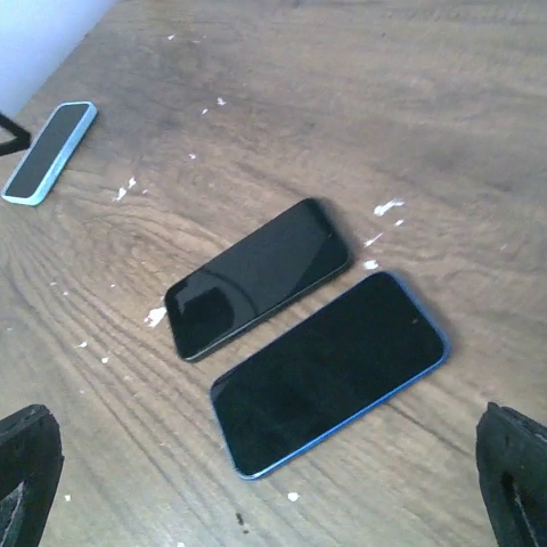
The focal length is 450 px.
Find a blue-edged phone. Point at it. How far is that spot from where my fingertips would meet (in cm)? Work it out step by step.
Where the fingertips would meet: pixel (269, 434), depth ~ 9.5 cm
Blue-edged phone: pixel (32, 179), depth ~ 53.0 cm
Forward = object depth - fingertip depth = 53.0 - 9.5 = 43.5 cm
Right of the fingertips ~ -27.7 cm
Down from the fingertips ~ -14.7 cm
Total distance = sqrt(forward**2 + right**2 + down**2) = sqrt(43.5**2 + (-27.7)**2 + (-14.7)**2) = 53.6 cm
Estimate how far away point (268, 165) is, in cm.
38.6
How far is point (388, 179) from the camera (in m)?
0.326
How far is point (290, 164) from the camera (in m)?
0.375
